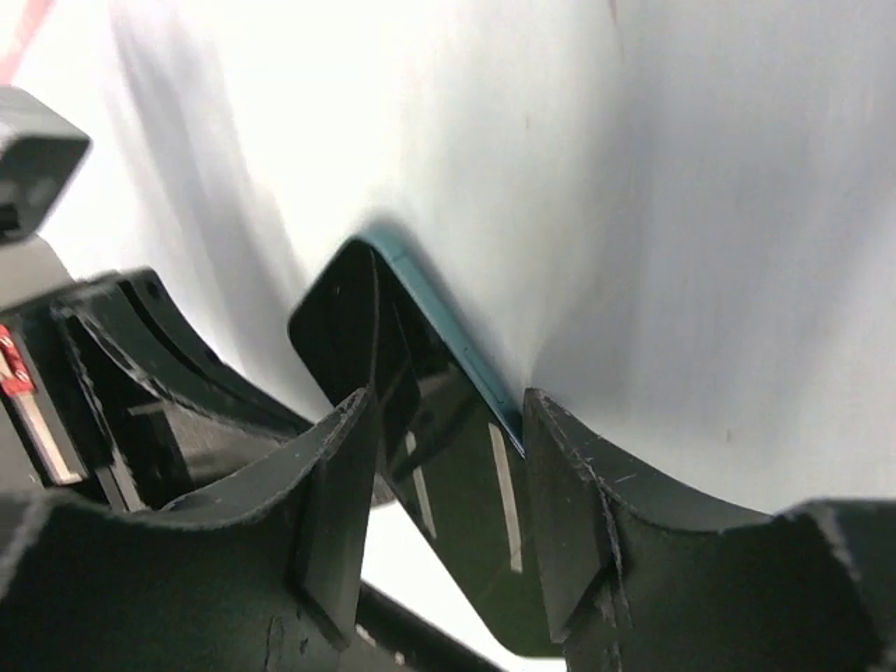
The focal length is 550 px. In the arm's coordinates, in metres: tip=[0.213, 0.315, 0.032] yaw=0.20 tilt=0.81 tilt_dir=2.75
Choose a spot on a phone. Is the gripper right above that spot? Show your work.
Phone: pixel (371, 325)
Going straight down, the gripper lands at: (465, 391)
Error right in the picture ≈ -0.036 m
Error up in the picture ≈ 0.010 m
Picture right, in the arm's axes = (cos(yaw), sin(yaw)) = (cos(0.20), sin(0.20)) = (0.980, 0.199)
Picture up, in the arm's axes = (-sin(yaw), cos(yaw)) = (-0.199, 0.980)
Move = error right × picture right + error up × picture up = -0.036 × (0.980, 0.199) + 0.010 × (-0.199, 0.980) = (-0.037, 0.003) m
Goal = tip + move = (0.213, 0.315) + (-0.037, 0.003) = (0.176, 0.318) m
Length of the move = √((-0.037)² + 0.003²) = 0.037 m
Lined up (within 0.02 m)? 0.037 ≥ 0.02, so no
